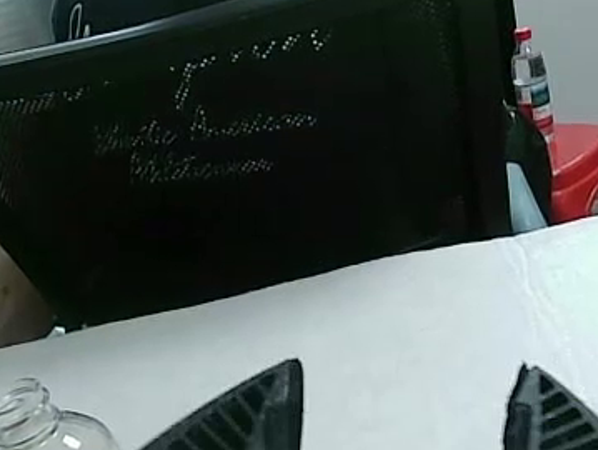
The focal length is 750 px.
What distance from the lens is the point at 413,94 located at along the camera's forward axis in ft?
1.892

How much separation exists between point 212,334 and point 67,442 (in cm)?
22.8

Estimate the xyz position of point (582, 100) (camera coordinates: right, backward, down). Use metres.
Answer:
(0.919, -2.414, -0.403)

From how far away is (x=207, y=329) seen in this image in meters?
0.464

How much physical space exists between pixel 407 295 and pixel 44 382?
22.2cm

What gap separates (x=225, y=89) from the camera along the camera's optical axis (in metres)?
0.545

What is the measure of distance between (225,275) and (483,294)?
305 mm

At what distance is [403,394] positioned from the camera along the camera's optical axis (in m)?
0.362

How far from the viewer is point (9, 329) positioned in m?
1.589

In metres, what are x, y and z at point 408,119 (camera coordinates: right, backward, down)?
(0.087, -0.593, -0.083)

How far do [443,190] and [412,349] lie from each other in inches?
11.43

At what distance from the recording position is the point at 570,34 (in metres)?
2.318

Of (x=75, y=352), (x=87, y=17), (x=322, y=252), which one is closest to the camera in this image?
(x=75, y=352)

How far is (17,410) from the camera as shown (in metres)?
0.229

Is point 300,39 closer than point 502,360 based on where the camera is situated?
No

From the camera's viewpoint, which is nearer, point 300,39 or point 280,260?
point 300,39

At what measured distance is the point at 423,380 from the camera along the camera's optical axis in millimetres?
368

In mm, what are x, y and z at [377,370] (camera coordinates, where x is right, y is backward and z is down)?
(41, -385, 76)

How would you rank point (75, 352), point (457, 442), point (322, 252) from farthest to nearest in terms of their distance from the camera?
point (322, 252)
point (75, 352)
point (457, 442)

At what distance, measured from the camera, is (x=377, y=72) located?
1.819 ft

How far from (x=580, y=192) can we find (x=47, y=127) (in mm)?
1204

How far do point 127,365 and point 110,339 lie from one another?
0.135ft

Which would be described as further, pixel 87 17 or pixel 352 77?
pixel 87 17
